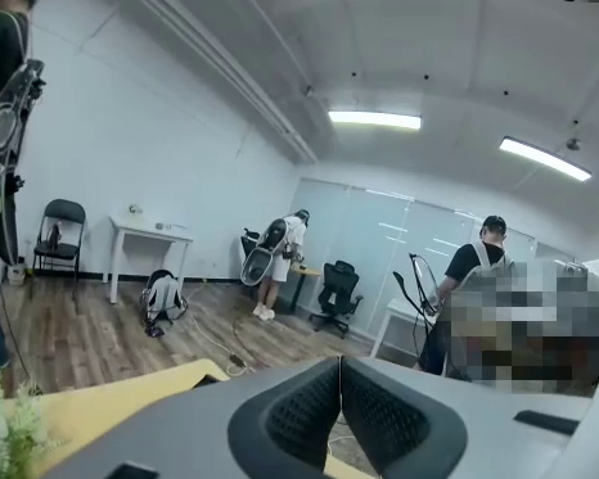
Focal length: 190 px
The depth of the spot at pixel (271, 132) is 345.9 cm.
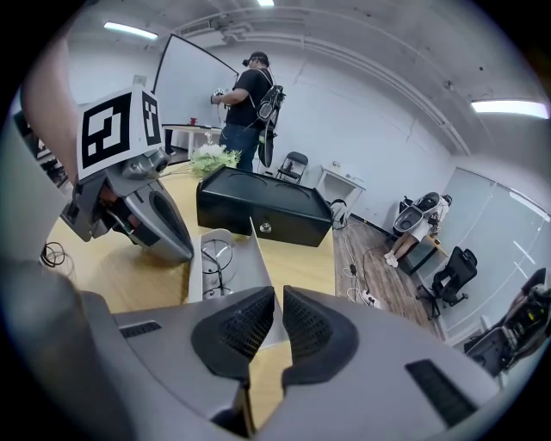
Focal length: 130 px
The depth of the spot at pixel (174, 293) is 12.3 cm.
